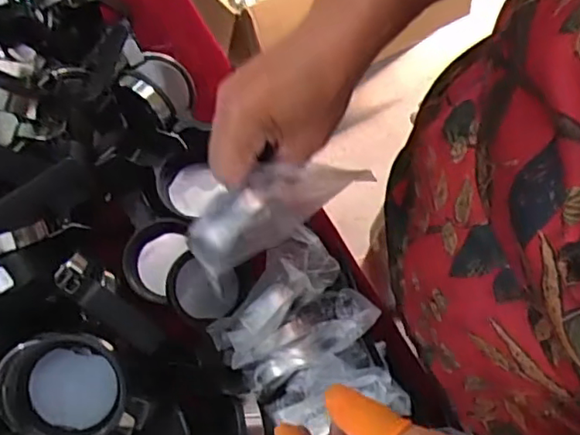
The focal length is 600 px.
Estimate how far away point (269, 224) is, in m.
0.37
